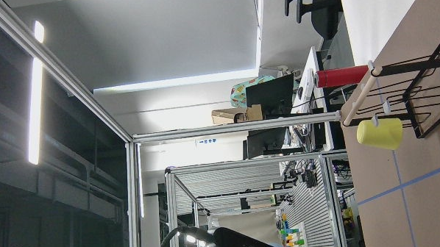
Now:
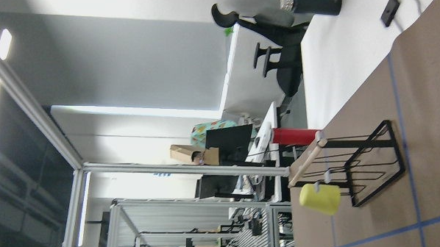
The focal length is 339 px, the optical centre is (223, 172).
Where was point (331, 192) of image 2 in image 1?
[392, 124]
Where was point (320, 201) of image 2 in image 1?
[380, 136]
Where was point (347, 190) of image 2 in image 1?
[409, 121]
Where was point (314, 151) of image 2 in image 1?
[368, 83]
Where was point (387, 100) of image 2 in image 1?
out of view
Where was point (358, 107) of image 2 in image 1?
[414, 27]
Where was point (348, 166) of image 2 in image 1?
[408, 94]
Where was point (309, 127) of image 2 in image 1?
[356, 64]
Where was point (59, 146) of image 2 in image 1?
[108, 122]
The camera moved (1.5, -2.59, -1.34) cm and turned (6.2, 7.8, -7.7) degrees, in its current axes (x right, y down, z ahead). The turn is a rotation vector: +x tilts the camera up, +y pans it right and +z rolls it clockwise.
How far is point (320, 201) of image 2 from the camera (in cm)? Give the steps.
In image 1: (380, 136)
Lens distortion: small
Corrected for the turn = (380, 136) rotated by (-6.2, -7.8, 7.7) degrees = (328, 191)
Parallax in y = 191 − 201 = -10 px
Pixels from centre = 191 − 172 = 19 px
Depth = (focal length × move down − pixels from centre × move ahead) / parallax = (339 × (-2.59) − 19 × (-1.34)) / (-10) = (-878.01 − (-25.46)) / (-10) = -852.55 / (-10) = 85.3 cm
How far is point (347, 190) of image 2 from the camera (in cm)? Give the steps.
In image 1: (409, 121)
Lens distortion: small
Corrected for the turn = (409, 121) rotated by (-6.2, -7.8, 7.7) degrees = (354, 181)
Parallax in y = 181 − 190 = -9 px, too small to triangulate
Estimated depth ≈ 97.7 cm
